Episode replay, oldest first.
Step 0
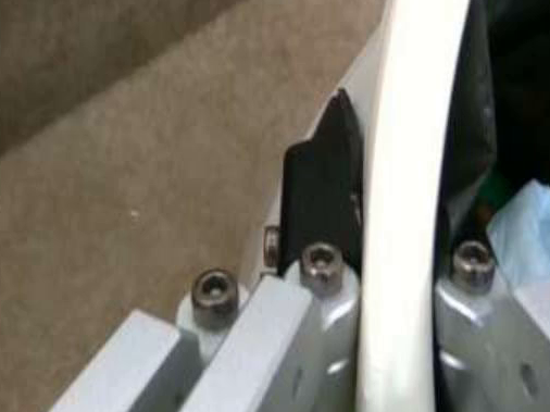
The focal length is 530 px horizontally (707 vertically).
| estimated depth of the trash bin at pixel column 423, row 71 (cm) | 9.7 |
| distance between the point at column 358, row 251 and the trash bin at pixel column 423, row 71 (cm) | 2.8 |
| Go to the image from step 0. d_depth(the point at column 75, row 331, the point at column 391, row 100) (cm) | 31.0 |
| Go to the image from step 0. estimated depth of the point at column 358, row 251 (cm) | 9.9 |
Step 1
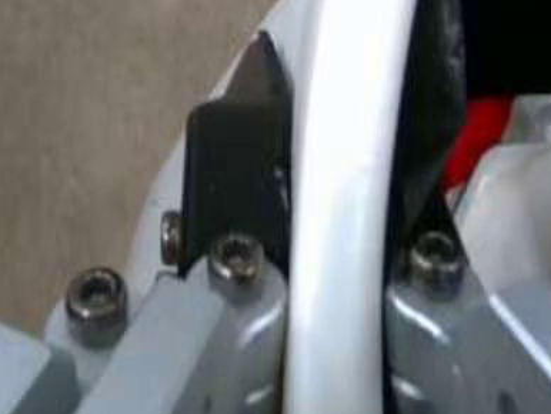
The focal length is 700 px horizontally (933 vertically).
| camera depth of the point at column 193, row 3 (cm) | 58.3 |
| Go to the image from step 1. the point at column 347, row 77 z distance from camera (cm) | 10.3 |
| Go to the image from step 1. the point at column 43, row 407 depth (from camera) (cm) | 8.2 |
